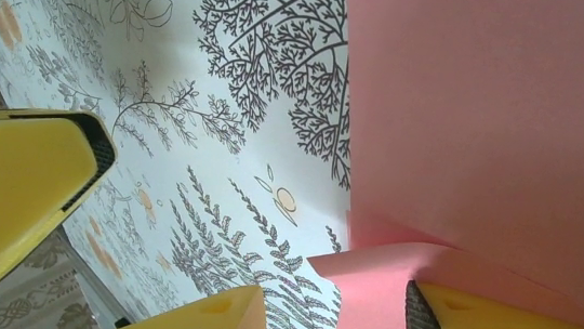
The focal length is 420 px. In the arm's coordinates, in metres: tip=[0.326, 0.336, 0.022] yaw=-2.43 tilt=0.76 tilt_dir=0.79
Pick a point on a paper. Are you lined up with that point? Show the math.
Paper: pixel (505, 44)
Spot straight below the gripper: (362, 283)
Error right in the picture ≈ 0.022 m
Error up in the picture ≈ 0.059 m
Picture right, in the arm's axes = (cos(yaw), sin(yaw)) = (cos(-2.43), sin(-2.43)) = (-0.757, -0.653)
Picture up, in the arm's axes = (-sin(yaw), cos(yaw)) = (0.653, -0.757)
Move = error right × picture right + error up × picture up = 0.022 × (-0.757, -0.653) + 0.059 × (0.653, -0.757) = (0.022, -0.059) m
Goal = tip + move = (0.326, 0.336) + (0.022, -0.059) = (0.348, 0.277) m
Length of the move = √(0.022² + (-0.059)²) = 0.063 m
Lined up (within 0.02 m)? 0.063 ≥ 0.02, so no
